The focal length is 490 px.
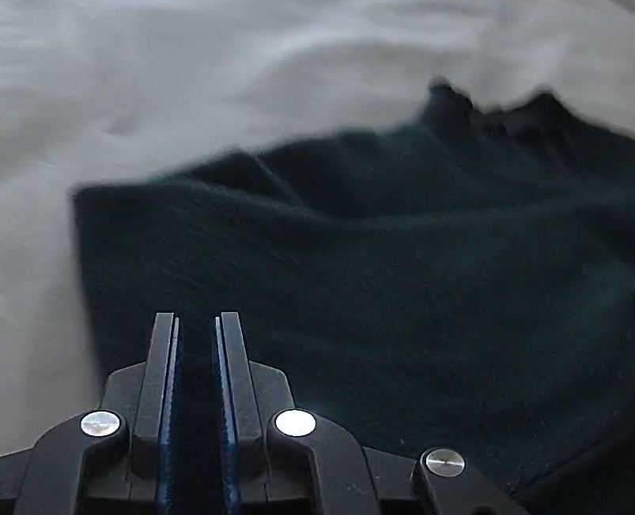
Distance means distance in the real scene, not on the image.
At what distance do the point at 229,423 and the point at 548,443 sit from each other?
13.0cm

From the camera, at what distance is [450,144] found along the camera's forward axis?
281 mm

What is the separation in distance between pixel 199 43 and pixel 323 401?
29.5cm

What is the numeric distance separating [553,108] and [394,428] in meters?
0.295

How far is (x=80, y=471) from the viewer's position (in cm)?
6.0

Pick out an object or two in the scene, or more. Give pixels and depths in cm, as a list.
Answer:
- white-sheeted bed (51, 26): 32.9 cm

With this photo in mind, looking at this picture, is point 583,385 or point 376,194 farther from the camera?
point 376,194

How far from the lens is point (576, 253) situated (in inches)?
8.58

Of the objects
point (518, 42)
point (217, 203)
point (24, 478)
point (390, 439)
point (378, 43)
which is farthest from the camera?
point (518, 42)

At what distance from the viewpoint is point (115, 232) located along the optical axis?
17.1 cm

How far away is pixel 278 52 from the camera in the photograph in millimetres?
346

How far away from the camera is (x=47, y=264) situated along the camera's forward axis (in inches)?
7.28

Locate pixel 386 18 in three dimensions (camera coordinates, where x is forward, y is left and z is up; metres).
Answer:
(0.436, -0.078, 0.231)

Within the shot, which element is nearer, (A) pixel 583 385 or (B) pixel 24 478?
(B) pixel 24 478

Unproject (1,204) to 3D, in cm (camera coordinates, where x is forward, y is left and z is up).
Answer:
(19.9, 15.3, 2.4)

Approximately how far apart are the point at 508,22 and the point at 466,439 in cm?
52.2

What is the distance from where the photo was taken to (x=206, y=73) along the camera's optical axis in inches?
12.19

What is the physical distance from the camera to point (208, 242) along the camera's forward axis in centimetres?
17.4
